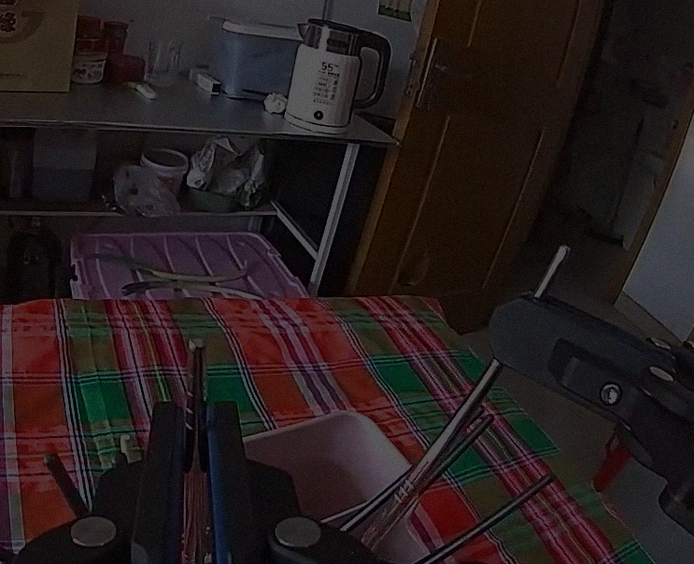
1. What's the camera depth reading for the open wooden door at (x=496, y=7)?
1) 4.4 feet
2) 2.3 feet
1) 4.4 feet
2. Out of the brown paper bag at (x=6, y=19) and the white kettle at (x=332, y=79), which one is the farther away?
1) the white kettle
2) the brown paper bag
1) the white kettle
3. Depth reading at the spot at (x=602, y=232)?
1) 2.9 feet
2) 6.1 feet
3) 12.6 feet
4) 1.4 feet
3) 12.6 feet
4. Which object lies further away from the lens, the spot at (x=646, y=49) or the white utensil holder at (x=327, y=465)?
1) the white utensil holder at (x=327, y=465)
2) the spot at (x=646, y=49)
2) the spot at (x=646, y=49)
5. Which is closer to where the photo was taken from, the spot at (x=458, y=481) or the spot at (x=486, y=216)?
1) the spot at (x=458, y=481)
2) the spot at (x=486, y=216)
1) the spot at (x=458, y=481)
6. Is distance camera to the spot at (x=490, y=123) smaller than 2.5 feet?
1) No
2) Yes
1) No
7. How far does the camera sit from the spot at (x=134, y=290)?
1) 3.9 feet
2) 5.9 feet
1) 3.9 feet
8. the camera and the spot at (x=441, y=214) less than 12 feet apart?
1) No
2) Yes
2) Yes
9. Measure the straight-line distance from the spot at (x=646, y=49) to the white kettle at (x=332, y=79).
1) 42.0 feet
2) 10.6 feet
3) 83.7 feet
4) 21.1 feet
2) 10.6 feet
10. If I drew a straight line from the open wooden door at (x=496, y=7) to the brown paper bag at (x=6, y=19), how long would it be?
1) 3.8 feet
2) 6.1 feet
1) 3.8 feet
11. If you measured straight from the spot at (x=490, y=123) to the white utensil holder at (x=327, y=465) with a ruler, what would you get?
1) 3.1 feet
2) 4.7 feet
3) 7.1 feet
2) 4.7 feet
